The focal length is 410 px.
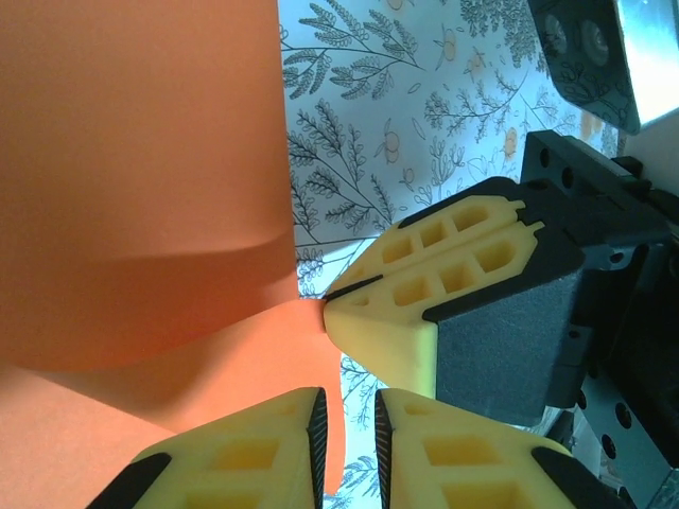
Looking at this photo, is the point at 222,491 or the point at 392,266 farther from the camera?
the point at 392,266

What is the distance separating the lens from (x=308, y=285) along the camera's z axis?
0.16 meters

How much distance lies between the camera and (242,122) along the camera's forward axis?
0.427 ft

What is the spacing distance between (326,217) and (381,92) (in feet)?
0.20

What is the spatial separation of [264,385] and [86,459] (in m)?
0.06

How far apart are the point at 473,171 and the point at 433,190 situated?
0.04 metres

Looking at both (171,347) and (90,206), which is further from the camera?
(171,347)

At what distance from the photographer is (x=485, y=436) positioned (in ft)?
0.22

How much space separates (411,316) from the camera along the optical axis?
0.342ft

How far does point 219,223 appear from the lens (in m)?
0.13

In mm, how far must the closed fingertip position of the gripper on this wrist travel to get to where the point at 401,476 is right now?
36

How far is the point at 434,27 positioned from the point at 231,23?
11.4cm

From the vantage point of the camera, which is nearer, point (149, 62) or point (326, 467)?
point (149, 62)

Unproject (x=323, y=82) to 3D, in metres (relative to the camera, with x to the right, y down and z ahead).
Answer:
(-0.007, -0.064, 0.151)

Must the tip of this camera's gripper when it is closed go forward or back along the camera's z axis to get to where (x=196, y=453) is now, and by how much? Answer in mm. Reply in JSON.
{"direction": "back", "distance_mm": 30}

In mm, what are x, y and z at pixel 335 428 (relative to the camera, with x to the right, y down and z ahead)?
(-3, 77, 182)

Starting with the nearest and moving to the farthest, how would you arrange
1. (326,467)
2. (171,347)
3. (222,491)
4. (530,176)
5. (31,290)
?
(222,491)
(31,290)
(171,347)
(530,176)
(326,467)

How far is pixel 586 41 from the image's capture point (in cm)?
9.3

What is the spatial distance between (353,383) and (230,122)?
122 mm

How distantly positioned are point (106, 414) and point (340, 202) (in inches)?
4.16

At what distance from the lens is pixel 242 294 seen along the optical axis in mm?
138

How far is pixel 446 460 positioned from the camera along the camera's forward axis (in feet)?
0.23

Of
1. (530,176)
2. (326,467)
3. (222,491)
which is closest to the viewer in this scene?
(222,491)

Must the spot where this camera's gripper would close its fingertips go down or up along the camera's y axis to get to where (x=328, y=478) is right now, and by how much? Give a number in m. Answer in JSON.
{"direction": "down", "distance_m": 0.065}

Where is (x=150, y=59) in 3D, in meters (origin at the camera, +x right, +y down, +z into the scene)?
(-0.051, -0.051, 0.107)

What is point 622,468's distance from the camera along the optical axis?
0.365ft

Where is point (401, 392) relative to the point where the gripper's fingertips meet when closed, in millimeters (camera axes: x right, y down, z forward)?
(10, -6, -9)
